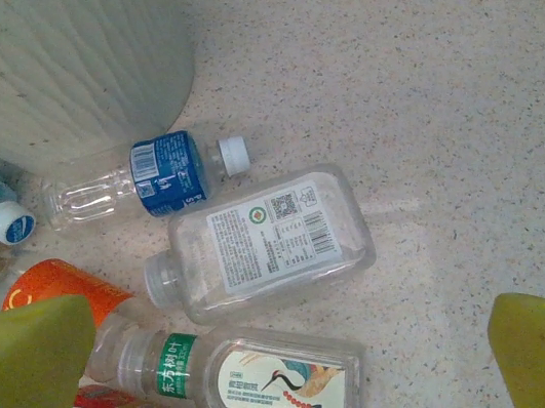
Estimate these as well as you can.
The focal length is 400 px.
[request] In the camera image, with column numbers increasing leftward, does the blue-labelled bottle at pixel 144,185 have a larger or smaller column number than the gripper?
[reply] Larger.
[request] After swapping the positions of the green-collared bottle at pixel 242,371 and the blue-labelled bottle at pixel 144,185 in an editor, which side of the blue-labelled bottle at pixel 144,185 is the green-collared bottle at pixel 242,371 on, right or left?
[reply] Left.
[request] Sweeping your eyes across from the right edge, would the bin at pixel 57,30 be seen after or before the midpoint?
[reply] After.
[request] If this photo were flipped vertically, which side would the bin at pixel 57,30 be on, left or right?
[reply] Left.
